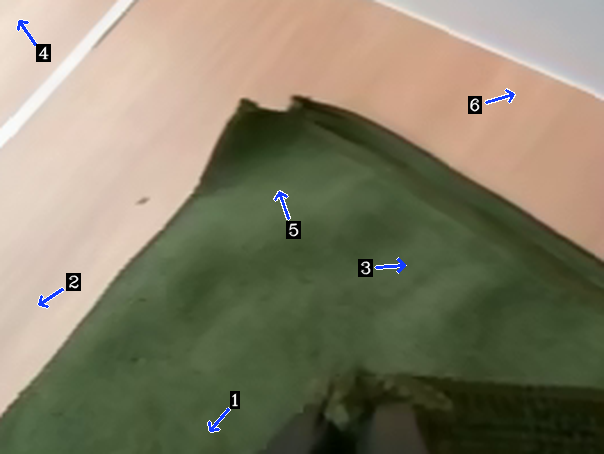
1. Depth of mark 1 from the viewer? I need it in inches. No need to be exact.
approximately 11 in
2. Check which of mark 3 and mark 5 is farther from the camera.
mark 5
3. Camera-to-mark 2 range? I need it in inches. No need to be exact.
approximately 14 in
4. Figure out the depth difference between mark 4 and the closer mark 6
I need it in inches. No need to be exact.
approximately 7 in
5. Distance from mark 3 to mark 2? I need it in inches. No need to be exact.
approximately 6 in
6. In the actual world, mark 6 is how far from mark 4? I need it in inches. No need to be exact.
approximately 11 in
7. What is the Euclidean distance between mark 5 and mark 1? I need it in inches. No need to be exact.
approximately 3 in
